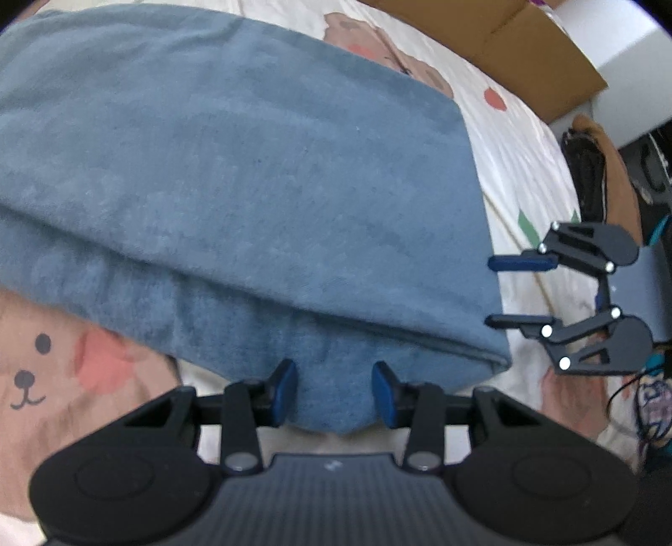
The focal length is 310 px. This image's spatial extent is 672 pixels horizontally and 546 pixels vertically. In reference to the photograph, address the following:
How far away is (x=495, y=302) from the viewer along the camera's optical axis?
214 mm

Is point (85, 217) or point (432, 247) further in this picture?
point (432, 247)

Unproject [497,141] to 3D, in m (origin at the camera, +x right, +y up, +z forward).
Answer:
(0.213, 0.197, 0.322)

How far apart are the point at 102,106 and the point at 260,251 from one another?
14.5 cm

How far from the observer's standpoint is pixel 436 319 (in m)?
0.18

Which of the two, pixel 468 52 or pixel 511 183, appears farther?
pixel 468 52

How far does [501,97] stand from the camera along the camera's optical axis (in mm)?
392

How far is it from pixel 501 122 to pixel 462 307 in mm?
345

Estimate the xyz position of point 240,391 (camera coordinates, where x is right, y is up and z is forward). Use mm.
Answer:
(-29, -31, 92)

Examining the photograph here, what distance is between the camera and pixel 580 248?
18.1 cm

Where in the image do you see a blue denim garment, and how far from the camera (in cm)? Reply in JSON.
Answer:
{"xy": [251, 189], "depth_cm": 15.8}

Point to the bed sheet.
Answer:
(50, 357)

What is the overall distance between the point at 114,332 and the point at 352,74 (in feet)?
0.82

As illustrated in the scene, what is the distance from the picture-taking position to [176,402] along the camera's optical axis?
0.08 metres

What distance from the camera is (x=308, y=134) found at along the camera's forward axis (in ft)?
0.60

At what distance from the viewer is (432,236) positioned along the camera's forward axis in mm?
204

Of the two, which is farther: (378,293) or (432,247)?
(432,247)

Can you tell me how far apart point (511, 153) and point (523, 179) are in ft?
0.15

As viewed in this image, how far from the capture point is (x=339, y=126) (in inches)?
7.70
